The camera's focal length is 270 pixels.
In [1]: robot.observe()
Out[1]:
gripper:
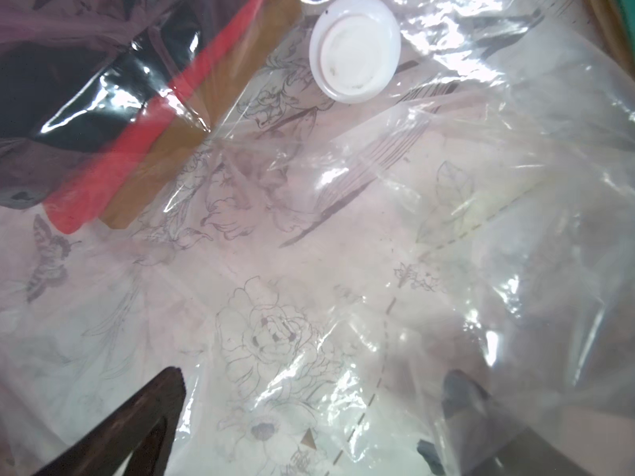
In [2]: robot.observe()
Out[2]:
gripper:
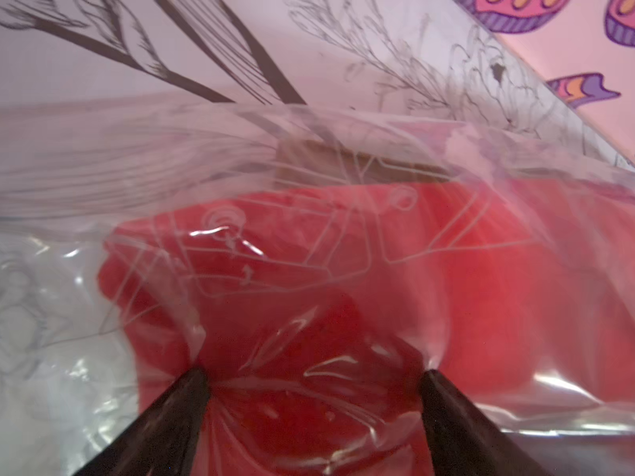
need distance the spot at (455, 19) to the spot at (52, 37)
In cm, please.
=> 22.0
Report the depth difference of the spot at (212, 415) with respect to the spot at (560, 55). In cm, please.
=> -13.0
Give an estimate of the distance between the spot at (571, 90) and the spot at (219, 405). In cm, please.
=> 35.1
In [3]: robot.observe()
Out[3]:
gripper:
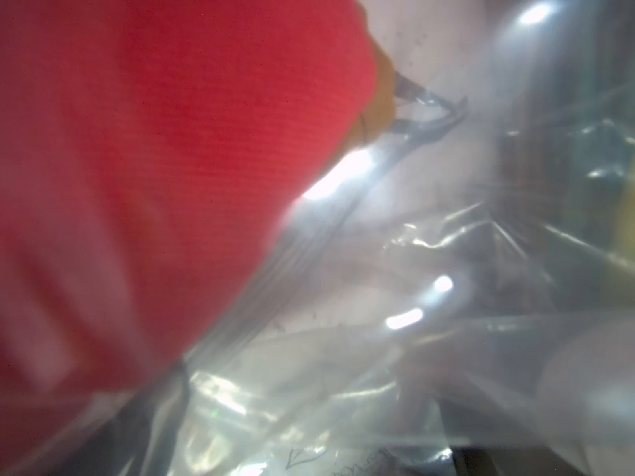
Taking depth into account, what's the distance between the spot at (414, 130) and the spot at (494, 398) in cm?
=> 14.1
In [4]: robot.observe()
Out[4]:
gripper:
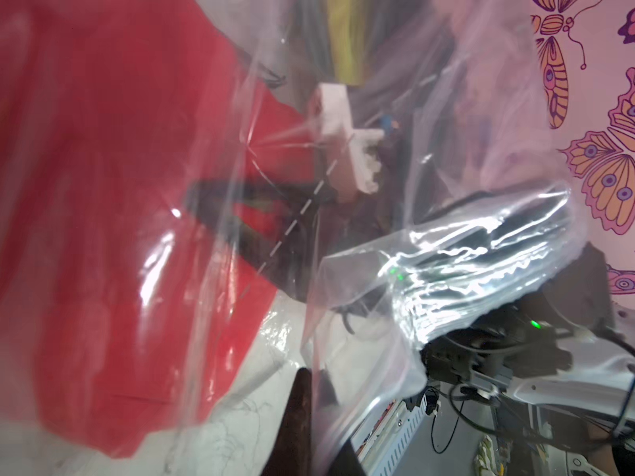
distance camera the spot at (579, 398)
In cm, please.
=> 30.9
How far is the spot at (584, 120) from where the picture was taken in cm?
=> 52.4
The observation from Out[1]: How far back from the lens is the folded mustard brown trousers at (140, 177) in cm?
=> 23.5
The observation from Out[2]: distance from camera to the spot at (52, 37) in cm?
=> 10.0
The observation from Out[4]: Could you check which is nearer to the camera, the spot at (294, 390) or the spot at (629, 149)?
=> spot at (294, 390)
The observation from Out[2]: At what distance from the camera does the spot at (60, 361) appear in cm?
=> 9.7
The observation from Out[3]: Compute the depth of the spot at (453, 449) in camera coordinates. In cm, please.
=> 8.7
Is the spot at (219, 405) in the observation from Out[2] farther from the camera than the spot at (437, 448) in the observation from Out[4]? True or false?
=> false
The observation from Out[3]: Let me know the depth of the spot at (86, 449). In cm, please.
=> 6.2
